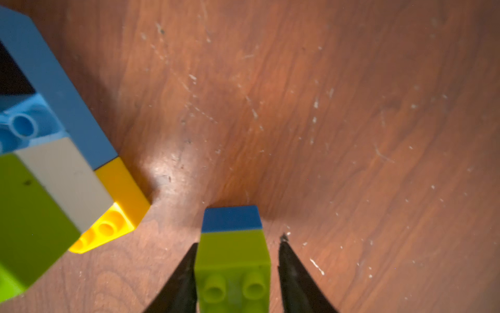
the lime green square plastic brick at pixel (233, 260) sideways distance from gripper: left by 5 millimeters
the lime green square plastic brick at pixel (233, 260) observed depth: 71 millimeters
